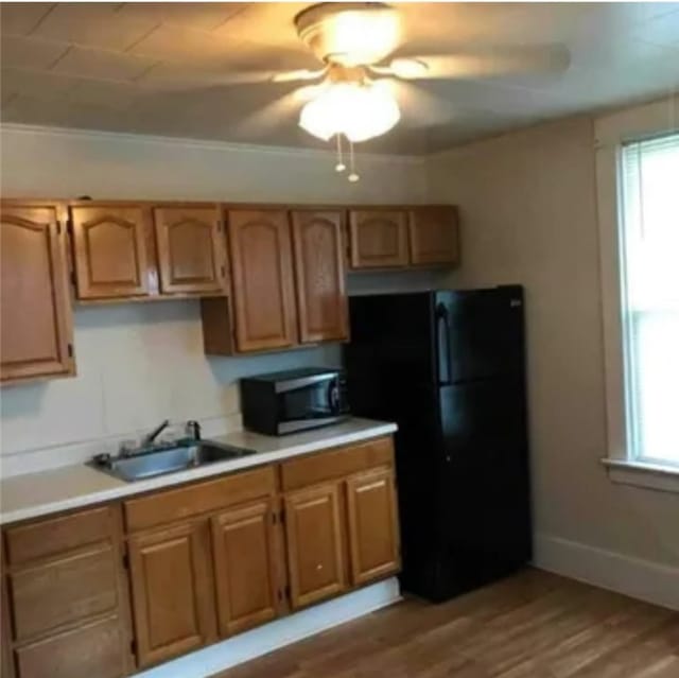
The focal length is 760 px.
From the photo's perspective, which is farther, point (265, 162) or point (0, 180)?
point (265, 162)

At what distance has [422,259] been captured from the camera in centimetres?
416

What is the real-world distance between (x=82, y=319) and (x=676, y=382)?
8.80 feet

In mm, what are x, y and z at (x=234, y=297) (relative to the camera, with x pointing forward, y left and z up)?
(3465, 476, 189)

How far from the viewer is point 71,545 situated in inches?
109

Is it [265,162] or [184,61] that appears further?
[265,162]

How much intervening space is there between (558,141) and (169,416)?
2346mm

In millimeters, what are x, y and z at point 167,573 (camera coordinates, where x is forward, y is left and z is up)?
(3012, 683, -929)

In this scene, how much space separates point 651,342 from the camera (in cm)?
355

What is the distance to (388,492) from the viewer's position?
3.73 metres

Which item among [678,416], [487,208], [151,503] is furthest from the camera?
[487,208]

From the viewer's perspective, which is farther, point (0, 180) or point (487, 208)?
point (487, 208)

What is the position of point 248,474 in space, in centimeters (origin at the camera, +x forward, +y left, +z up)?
(324, 39, -58)

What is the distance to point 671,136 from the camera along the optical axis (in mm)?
3371

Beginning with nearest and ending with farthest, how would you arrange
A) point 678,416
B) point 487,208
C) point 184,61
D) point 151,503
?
point 184,61 < point 151,503 < point 678,416 < point 487,208

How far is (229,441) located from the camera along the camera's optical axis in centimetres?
359

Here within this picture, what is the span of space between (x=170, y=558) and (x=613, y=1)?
2.47 metres

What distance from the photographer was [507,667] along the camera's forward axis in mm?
3104

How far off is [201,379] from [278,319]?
486 millimetres

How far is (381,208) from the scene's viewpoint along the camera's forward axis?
13.1 feet

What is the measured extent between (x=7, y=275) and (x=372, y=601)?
2.26 metres

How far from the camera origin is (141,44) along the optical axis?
87.4 inches

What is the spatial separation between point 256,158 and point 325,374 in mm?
1155
